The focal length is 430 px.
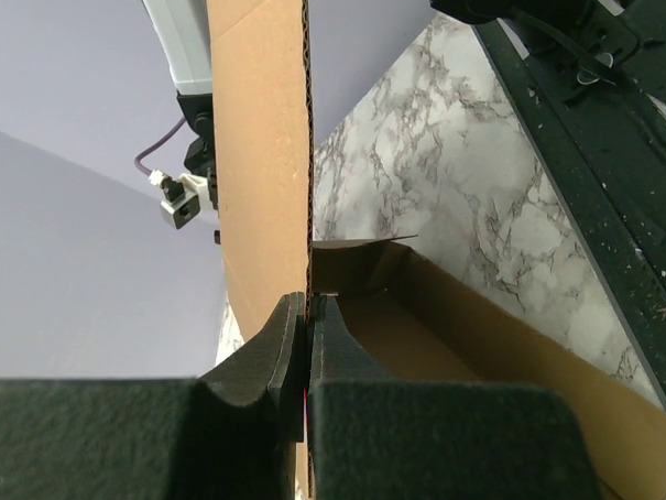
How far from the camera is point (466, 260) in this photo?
1.398 feet

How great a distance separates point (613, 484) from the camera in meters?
0.26

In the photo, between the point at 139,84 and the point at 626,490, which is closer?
the point at 626,490

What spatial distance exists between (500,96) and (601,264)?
0.24 meters

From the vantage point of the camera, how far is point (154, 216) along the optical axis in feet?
3.22

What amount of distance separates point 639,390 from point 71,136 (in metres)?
1.00

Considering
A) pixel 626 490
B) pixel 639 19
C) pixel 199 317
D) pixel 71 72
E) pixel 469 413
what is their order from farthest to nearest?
pixel 199 317 > pixel 71 72 > pixel 639 19 > pixel 626 490 > pixel 469 413

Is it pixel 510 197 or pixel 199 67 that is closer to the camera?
pixel 510 197

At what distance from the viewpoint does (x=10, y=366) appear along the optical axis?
659mm

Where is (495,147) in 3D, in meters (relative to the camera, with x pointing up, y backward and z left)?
(0.108, -0.453, -0.172)

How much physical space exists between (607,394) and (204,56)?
459 millimetres

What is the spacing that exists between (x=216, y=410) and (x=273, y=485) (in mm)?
35

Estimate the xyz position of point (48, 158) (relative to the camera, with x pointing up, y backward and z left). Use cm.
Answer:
(19.1, -88.8, 59.2)

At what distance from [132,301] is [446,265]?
0.65 meters

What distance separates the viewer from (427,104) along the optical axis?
0.60 meters

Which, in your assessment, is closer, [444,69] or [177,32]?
[177,32]

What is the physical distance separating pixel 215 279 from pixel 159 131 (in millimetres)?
343

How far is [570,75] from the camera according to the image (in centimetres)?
39.9

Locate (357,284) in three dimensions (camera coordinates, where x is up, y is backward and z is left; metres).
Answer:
(-0.038, -0.470, -0.026)

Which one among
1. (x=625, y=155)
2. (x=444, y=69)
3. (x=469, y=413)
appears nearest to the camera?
(x=469, y=413)

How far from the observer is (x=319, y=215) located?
0.74 meters

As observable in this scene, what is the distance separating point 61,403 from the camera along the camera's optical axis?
3.3 centimetres

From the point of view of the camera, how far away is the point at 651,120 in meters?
0.33
